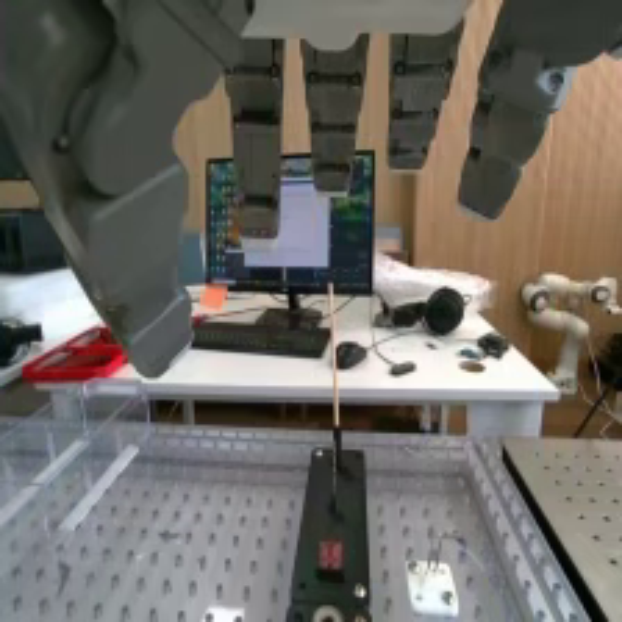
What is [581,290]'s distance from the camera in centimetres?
247.5

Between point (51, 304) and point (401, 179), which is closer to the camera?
point (51, 304)

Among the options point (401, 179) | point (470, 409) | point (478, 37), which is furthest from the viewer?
point (401, 179)

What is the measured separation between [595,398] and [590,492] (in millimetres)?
2728

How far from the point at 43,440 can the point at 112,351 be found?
1.810 feet

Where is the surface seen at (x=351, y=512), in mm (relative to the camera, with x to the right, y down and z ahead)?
(39, 163, 406)

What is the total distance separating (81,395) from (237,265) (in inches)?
28.70

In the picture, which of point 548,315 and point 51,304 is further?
point 548,315

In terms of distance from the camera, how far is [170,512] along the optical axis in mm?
417

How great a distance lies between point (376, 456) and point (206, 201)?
3.131ft

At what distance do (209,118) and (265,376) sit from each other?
7.966ft

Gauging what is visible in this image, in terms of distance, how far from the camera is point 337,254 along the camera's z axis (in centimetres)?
115.6

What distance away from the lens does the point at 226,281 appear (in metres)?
1.239

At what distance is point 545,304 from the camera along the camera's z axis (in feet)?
8.184

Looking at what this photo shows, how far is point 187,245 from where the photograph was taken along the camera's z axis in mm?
2722

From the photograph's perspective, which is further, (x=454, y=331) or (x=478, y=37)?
(x=478, y=37)

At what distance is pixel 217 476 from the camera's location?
476 millimetres

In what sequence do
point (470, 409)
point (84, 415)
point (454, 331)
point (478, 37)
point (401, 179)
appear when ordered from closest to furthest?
point (84, 415) < point (470, 409) < point (454, 331) < point (478, 37) < point (401, 179)

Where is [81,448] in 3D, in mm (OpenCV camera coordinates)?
(-252, 113, 407)

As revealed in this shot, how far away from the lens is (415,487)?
1.470ft

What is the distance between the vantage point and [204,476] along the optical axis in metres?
0.476

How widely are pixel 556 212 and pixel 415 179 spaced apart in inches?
39.90

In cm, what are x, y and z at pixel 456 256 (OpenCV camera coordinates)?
(99.5, -27.9, 266.5)
